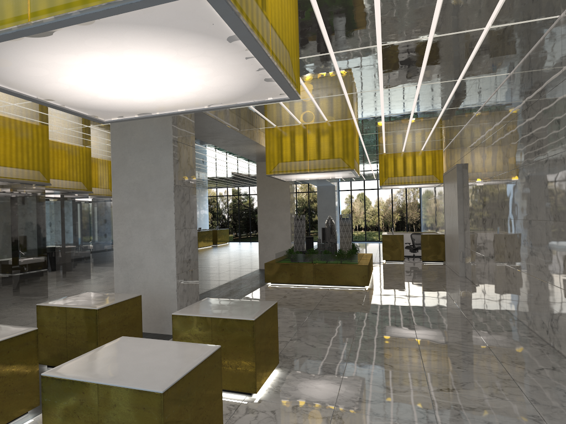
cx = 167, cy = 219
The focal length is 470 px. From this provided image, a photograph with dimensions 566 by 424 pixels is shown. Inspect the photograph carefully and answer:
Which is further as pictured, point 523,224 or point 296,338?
point 523,224

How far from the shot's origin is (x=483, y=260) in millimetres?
15282

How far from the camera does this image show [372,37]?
881 cm

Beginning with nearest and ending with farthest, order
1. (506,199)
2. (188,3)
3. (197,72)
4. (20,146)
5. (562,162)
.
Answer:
(188,3) < (197,72) < (562,162) < (506,199) < (20,146)

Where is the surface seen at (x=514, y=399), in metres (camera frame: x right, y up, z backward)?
(4.75, -2.48, -6.49)

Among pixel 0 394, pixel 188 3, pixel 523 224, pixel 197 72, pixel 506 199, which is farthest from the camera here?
pixel 506 199

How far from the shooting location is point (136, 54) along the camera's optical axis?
443cm

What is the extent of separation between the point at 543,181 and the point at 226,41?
8505mm

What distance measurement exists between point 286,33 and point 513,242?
31.9 feet

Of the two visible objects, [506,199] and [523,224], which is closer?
[523,224]

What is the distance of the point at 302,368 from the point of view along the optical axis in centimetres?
802

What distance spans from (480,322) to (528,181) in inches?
133

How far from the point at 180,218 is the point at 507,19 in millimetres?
7079

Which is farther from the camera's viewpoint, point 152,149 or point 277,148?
point 277,148

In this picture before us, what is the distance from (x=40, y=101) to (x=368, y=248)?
35359 millimetres

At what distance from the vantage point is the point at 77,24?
3.73 m

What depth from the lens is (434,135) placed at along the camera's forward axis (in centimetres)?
2004

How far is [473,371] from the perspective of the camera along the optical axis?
302 inches

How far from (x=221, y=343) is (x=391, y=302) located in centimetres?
902

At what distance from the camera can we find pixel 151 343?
5.46 metres

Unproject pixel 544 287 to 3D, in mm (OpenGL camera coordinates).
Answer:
(7422, -1358, -9310)

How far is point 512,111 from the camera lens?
1129 cm

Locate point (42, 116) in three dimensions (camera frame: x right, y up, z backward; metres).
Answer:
(-3.93, 3.21, -14.75)
